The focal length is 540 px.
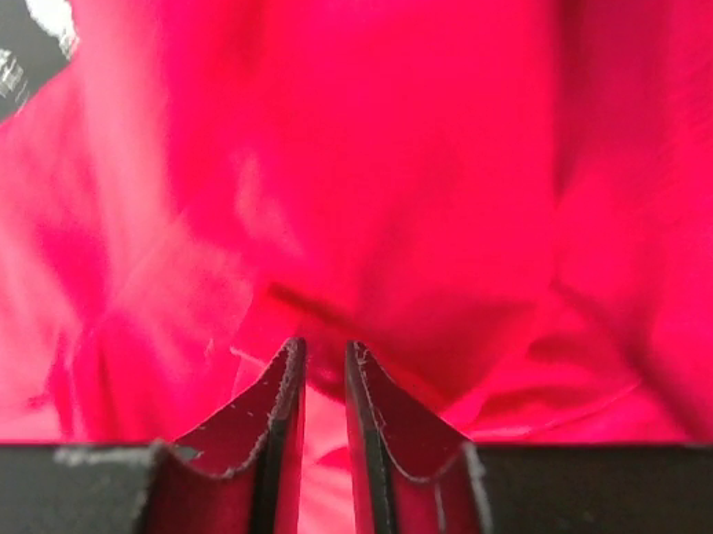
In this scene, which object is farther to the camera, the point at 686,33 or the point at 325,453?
the point at 325,453

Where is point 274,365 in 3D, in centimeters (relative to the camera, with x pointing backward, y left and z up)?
(-12.0, 1.8, -2.2)

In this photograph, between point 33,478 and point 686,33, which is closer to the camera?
point 33,478

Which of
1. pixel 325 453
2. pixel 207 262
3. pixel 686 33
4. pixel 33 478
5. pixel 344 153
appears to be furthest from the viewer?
pixel 325 453

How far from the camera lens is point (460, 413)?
151mm

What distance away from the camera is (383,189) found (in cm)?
13.6

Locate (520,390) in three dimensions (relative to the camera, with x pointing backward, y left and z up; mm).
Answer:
(-144, -43, -33)

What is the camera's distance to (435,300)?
5.58 inches

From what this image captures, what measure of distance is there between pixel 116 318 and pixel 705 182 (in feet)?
0.569

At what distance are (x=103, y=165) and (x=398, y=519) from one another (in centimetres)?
15.0

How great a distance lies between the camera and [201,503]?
1.68 inches

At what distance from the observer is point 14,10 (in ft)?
0.569

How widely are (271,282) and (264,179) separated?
0.096ft

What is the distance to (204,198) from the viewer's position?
151mm

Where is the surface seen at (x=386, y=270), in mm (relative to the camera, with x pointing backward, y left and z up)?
(-143, -8, -1)

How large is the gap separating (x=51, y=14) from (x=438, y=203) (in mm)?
139

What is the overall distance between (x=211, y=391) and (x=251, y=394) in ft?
0.283

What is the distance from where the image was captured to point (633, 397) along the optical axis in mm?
134

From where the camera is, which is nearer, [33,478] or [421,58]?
[33,478]

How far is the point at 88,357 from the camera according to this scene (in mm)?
191

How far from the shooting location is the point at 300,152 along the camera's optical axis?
0.459ft

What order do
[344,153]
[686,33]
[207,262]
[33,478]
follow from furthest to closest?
[207,262]
[344,153]
[686,33]
[33,478]

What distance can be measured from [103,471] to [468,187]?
113 mm
